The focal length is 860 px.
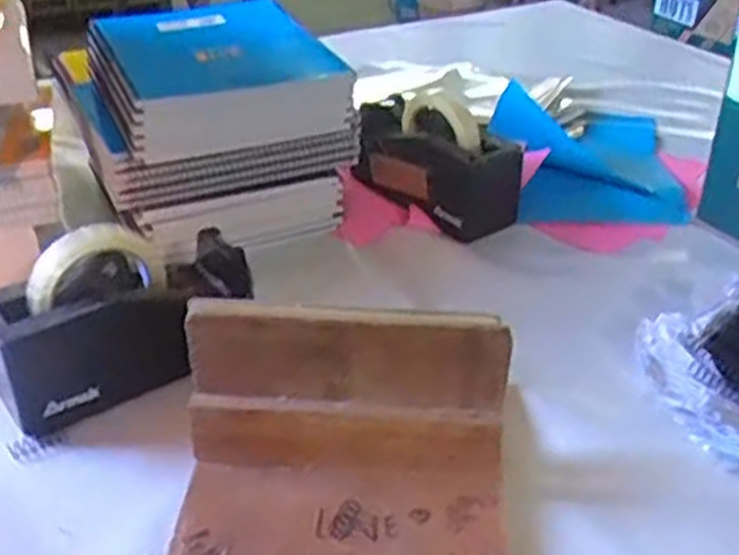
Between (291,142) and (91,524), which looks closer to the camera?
(91,524)

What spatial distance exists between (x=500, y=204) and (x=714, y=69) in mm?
542

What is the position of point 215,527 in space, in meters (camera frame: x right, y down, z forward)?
(-0.095, 0.154, 0.528)

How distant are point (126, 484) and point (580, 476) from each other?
0.31 m

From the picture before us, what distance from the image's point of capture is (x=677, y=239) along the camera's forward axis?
0.85m

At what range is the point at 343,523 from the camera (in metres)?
0.53

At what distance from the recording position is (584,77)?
163.8 centimetres

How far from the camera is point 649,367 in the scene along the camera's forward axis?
0.67 m

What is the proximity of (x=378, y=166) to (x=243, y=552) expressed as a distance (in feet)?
1.54

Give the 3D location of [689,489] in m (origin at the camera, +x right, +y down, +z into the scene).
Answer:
(0.216, 0.143, 0.577)

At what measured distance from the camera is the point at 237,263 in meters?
0.67

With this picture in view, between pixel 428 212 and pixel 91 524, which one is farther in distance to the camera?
pixel 428 212

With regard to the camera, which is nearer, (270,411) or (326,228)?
(270,411)

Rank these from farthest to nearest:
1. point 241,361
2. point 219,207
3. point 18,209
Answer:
1. point 219,207
2. point 18,209
3. point 241,361

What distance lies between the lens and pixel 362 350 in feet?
1.75

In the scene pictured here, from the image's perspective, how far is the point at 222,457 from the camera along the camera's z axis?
0.56 meters

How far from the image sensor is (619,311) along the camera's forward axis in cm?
73.9

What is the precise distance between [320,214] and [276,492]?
35.9 cm

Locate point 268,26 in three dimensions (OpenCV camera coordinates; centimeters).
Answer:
(-10.1, -25.1, 85.5)

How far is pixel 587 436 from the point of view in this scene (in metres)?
0.61

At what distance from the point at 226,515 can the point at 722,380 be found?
1.249 ft

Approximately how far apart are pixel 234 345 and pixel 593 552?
0.26 meters

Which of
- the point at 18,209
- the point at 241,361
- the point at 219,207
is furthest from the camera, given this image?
the point at 219,207
